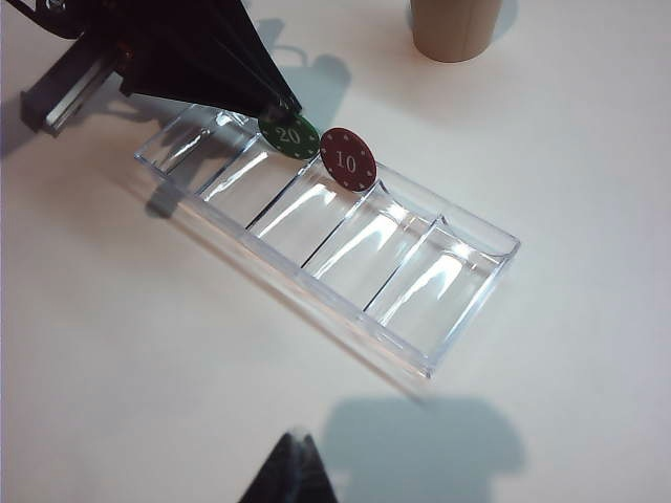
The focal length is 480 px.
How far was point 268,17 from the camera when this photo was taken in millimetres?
361

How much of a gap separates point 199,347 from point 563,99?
0.256 meters

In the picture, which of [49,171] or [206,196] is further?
[49,171]

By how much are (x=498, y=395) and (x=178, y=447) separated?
5.86 inches

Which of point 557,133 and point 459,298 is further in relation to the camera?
point 557,133

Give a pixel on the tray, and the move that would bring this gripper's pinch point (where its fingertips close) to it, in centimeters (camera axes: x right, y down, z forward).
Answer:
[461, 305], offset (6.9, -0.9, 14.3)

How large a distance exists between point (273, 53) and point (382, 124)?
105 millimetres

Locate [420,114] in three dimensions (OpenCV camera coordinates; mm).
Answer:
(50, -85, 300)

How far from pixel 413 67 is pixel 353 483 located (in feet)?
0.830

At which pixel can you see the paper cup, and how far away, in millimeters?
(455, 27), 289 millimeters

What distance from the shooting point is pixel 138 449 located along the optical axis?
0.224 metres

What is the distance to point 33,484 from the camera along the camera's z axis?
222 millimetres

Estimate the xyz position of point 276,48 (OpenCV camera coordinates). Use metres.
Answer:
(-0.047, -0.145, 0.344)

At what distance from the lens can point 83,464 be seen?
22.3 centimetres

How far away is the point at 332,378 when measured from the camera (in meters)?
0.228

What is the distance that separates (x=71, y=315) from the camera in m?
0.261

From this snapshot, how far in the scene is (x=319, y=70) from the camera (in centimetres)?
32.8

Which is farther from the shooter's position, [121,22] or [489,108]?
[489,108]

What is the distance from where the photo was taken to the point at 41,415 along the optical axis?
0.237 metres
